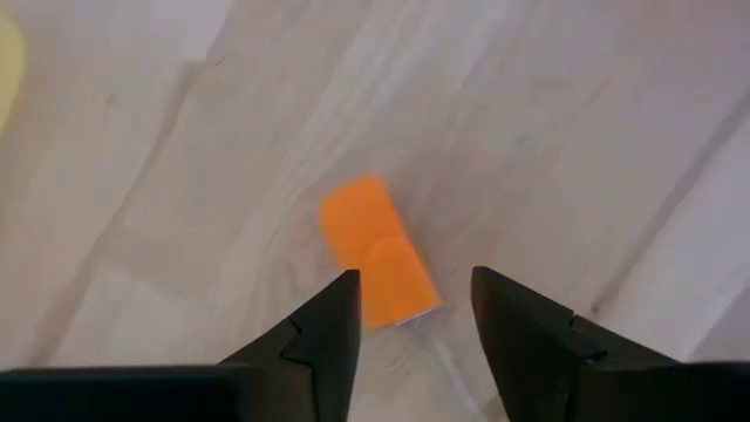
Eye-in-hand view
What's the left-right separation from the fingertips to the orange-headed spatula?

0.012 m to the left, roughly.

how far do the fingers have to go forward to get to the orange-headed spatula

About 0.038 m along the axis.

